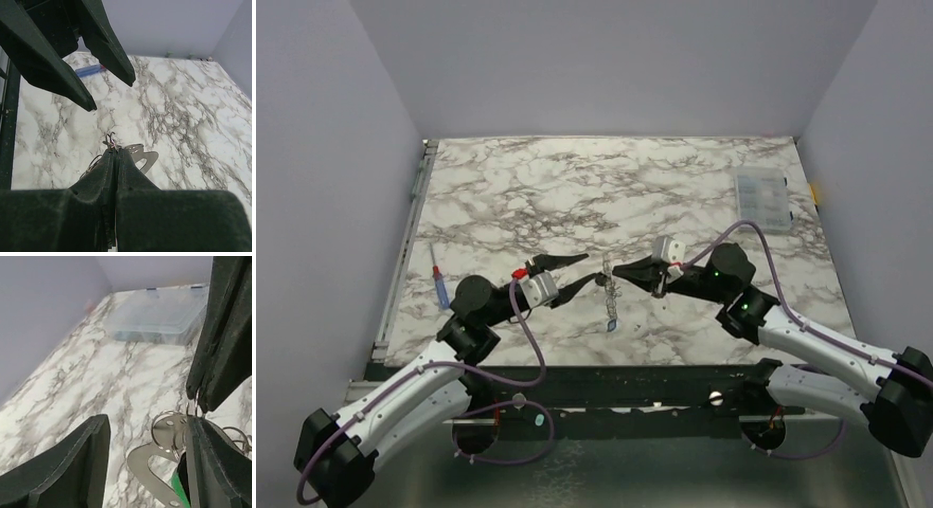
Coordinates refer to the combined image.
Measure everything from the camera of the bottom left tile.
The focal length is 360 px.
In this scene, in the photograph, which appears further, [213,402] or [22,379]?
[22,379]

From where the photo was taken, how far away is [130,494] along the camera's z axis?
1.513 ft

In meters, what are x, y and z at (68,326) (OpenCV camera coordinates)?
(-0.141, -0.138, 0.913)

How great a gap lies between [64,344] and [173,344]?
299mm

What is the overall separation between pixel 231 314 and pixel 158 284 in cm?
78.9

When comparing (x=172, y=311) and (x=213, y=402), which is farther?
(x=172, y=311)

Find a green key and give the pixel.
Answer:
[185, 490]

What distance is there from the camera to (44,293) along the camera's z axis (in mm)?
850

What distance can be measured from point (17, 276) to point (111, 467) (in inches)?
19.31

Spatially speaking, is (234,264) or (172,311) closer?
(234,264)

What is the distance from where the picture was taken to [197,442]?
123 mm

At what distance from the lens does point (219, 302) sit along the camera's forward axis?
0.577ft

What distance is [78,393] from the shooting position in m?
0.686

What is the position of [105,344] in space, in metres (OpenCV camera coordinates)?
(-0.041, -0.080, 0.785)

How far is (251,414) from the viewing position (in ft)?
1.563

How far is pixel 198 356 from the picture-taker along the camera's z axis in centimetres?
18.1

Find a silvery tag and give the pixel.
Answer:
(149, 475)

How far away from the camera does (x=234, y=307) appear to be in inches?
6.81

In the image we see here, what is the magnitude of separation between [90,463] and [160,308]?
64.3cm
